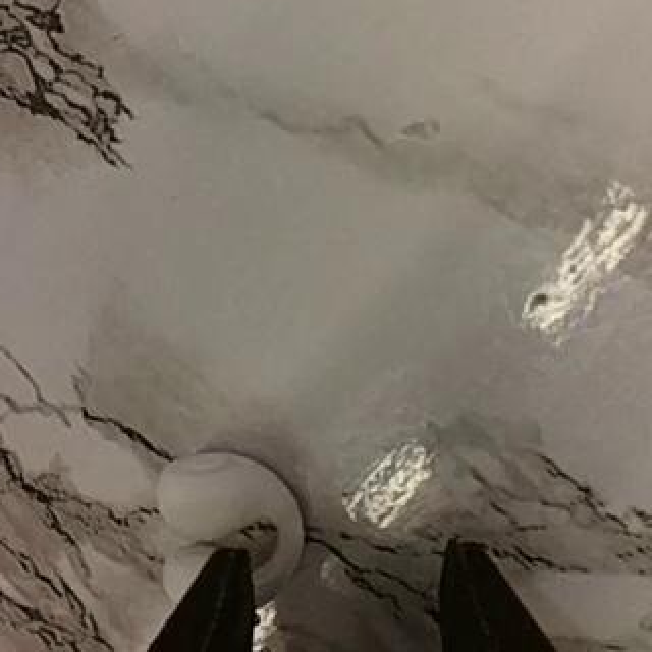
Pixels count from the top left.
Q: Using clock directions with 12 straight ahead, is the white earbud near x=210, y=494 nearer 3 o'clock or 9 o'clock for someone in front of the camera facing it?
A: 3 o'clock
Q: With the gripper at the image centre, which of its sides is more likely to bump the white earbud near x=210, y=494, right or left?
A: left
